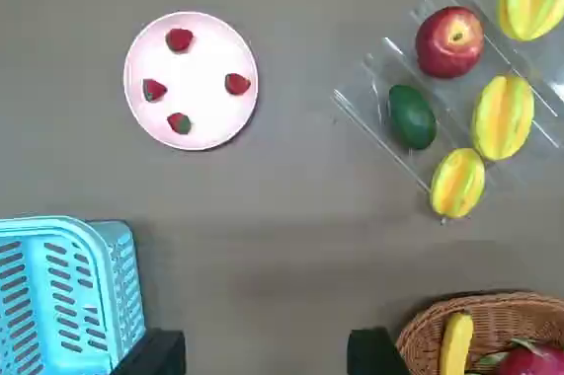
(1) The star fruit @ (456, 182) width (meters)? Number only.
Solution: 0.076
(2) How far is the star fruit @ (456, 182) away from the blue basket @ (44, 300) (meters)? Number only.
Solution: 0.678
